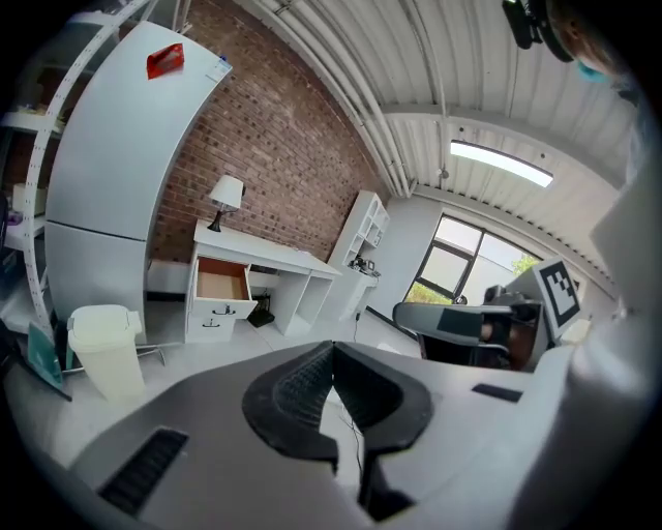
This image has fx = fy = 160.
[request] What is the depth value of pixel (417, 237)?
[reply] 2.93 metres.
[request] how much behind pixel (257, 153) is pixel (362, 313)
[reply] Just about 1.79 metres.
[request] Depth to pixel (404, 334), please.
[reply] It's about 2.64 metres away.
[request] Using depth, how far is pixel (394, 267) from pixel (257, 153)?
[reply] Approximately 2.95 metres.
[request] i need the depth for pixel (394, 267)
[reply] Roughly 3.07 metres from the viewpoint.
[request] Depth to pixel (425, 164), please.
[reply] 2.23 metres from the camera.
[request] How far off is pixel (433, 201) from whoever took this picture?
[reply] Pixel (433, 201) sits about 2.83 metres away.
